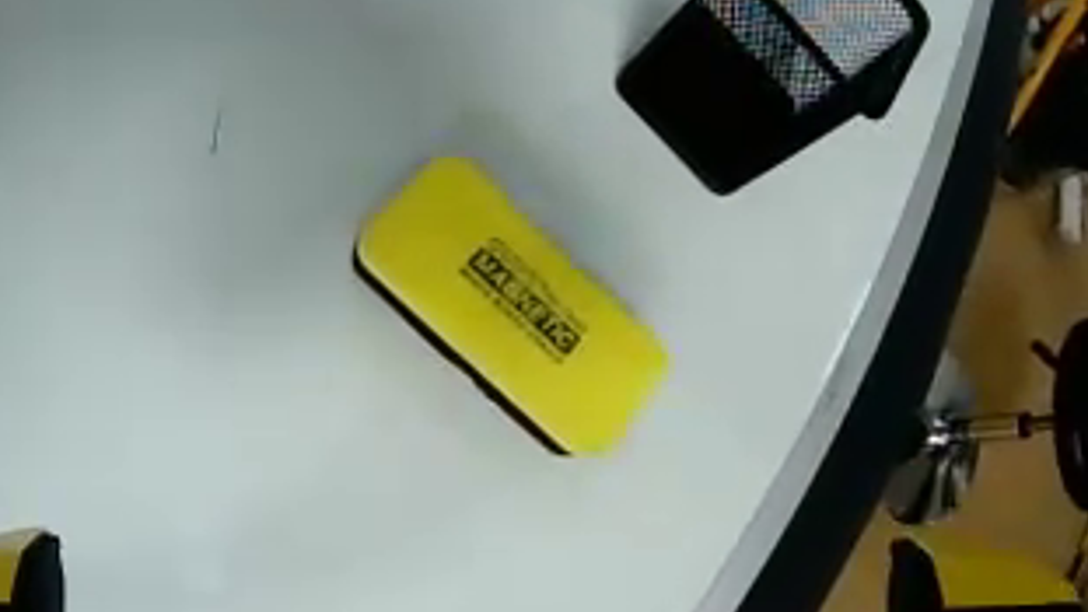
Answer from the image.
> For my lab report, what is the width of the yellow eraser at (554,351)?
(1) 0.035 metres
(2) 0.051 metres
(2) 0.051 metres
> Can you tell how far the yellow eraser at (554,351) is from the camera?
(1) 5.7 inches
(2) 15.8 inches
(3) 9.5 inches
(3) 9.5 inches
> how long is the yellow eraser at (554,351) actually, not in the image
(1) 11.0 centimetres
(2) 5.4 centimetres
(1) 11.0 centimetres
